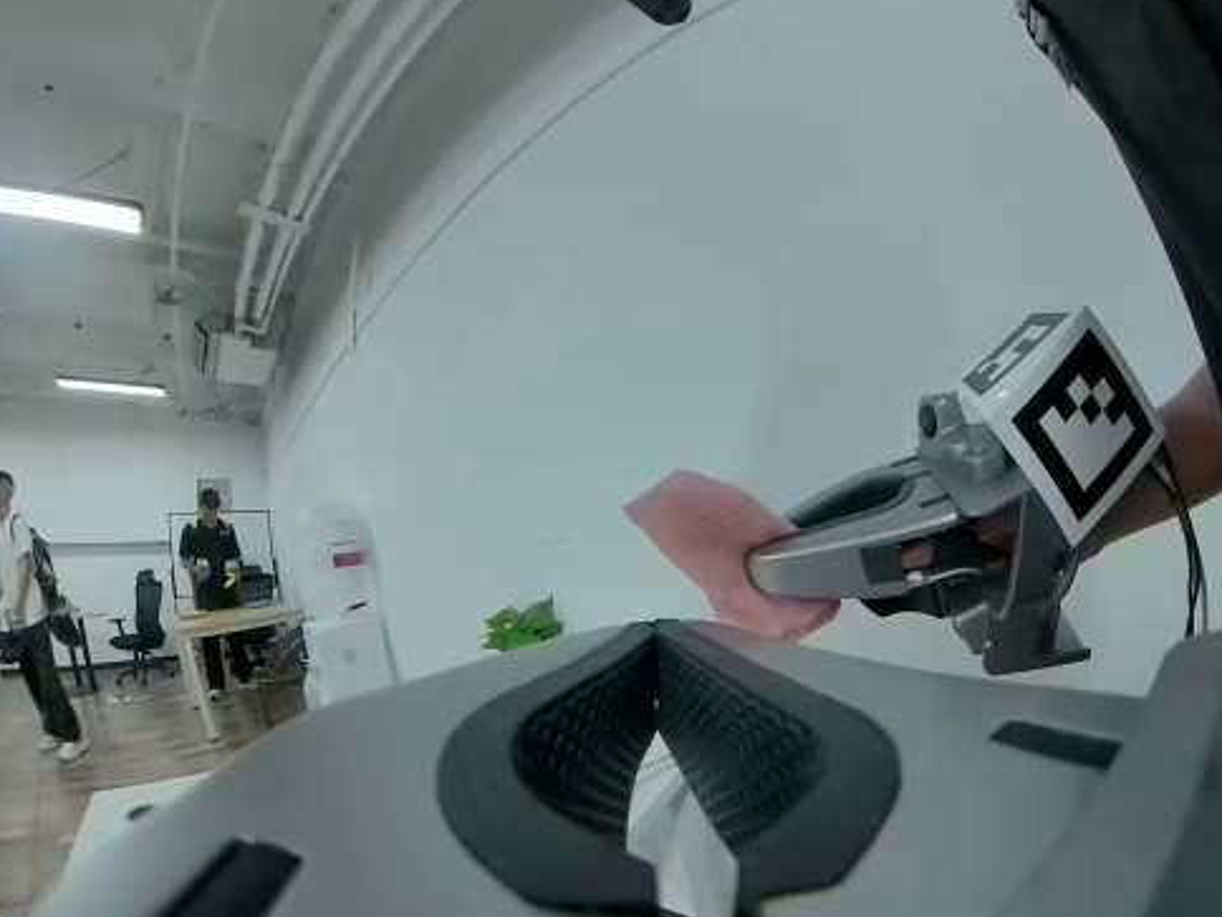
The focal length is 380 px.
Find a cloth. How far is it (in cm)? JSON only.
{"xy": [698, 521], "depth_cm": 19.3}
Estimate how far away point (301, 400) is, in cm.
230.7
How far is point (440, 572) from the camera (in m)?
1.058
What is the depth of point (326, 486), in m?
1.800
